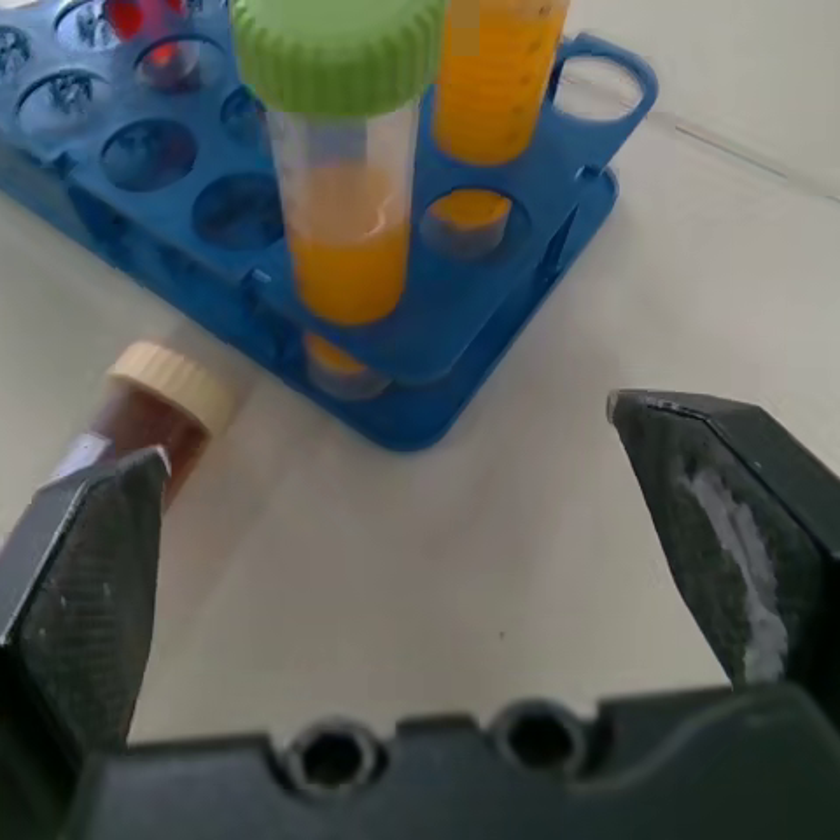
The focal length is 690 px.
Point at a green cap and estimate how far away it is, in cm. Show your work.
Position in the image: (314, 56)
Endpoints: (238, 58), (438, 58)
Size in pixels = 438 − 238 = 200 px
True size ≈ 3.2 cm
Depth = focal length × true size ÷ size in pixels = 690 × 3.2 ÷ 200 = 11.0 cm
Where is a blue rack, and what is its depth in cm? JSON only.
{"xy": [154, 175], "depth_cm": 19.5}
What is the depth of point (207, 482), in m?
0.198
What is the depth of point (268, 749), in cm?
5.0
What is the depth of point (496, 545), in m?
0.193
